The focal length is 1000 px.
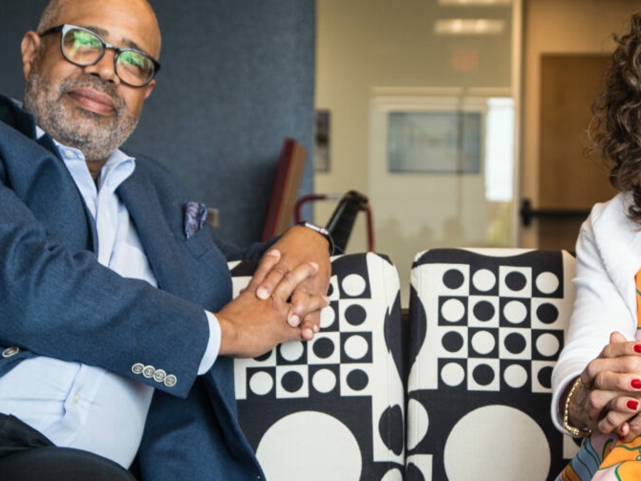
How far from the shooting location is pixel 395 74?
7393 millimetres

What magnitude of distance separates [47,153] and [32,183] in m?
0.05

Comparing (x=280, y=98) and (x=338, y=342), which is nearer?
(x=338, y=342)

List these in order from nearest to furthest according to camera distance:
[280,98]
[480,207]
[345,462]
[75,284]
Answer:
[75,284]
[345,462]
[280,98]
[480,207]

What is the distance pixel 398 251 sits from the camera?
7.32 meters

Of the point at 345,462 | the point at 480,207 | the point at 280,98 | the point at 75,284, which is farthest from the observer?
the point at 480,207

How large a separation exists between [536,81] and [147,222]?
5.98 m

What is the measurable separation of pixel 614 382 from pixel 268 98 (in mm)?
3521

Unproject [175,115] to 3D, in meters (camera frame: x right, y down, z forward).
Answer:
(-0.65, -0.57, 4.66)

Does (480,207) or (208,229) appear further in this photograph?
(480,207)

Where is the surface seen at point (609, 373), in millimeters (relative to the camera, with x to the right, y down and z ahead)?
(384, 177, 1301)

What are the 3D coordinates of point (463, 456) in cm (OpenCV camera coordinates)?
(26, 39, 180)

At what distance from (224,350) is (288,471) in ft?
0.99

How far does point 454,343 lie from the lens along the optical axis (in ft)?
6.08

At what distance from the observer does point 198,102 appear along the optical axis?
15.3ft

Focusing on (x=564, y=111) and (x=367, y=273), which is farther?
(x=564, y=111)

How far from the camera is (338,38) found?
744 centimetres

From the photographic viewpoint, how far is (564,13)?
24.1 feet

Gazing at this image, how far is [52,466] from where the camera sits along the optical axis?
1437mm

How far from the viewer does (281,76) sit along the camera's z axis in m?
4.64

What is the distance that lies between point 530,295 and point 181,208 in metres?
0.69

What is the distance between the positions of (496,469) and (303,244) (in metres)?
0.55

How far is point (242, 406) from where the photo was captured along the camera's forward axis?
186 cm
